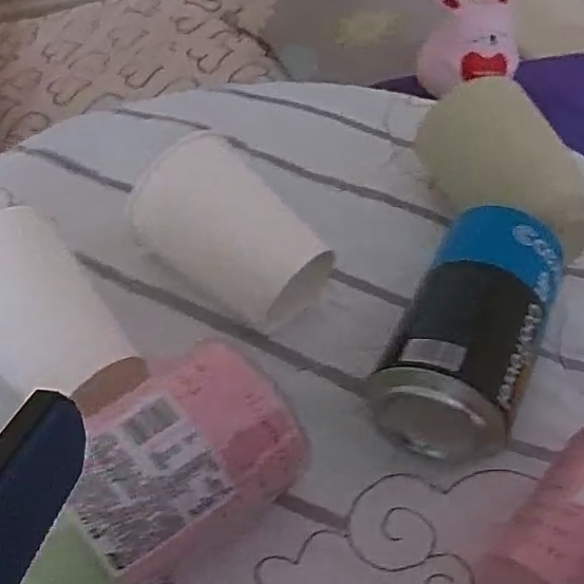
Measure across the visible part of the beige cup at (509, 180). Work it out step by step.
Actual span ≈ 12.0 cm
Endpoints: (440, 97), (574, 259)
Span in the image = sqrt((574 - 440)^2 + (259 - 97)^2) = 210 px
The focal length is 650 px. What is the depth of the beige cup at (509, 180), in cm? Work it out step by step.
Distance from the camera = focal length * actual span / span in the image = 650 * 12.0 / 210 = 37.1 cm
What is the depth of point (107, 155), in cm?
39.2
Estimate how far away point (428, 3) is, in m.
1.193
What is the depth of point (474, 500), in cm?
25.9
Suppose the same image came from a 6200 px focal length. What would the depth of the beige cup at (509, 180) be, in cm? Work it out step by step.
Distance from the camera = focal length * actual span / span in the image = 6200 * 12.0 / 210 = 354.3 cm
